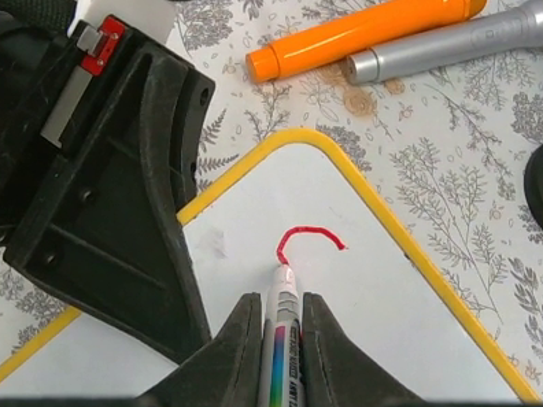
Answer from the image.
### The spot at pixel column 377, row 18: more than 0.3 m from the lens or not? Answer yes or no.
yes

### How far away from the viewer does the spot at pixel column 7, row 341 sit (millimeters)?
369

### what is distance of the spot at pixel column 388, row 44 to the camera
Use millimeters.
471

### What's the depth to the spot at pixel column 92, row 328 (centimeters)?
22.3

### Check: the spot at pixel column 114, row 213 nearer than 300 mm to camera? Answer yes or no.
yes

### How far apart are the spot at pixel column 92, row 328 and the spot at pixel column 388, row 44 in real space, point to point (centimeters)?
35.8

